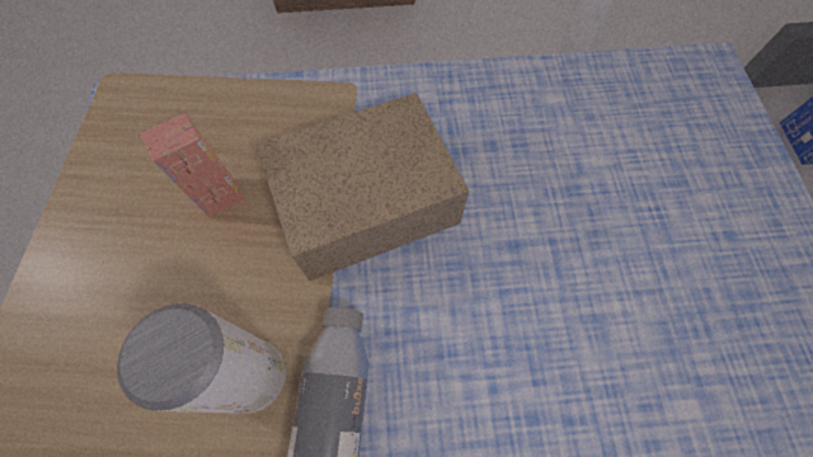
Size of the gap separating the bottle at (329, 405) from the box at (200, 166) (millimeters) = 141
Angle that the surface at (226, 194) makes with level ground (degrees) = 90
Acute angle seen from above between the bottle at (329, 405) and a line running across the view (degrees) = 85
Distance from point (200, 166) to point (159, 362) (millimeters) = 172
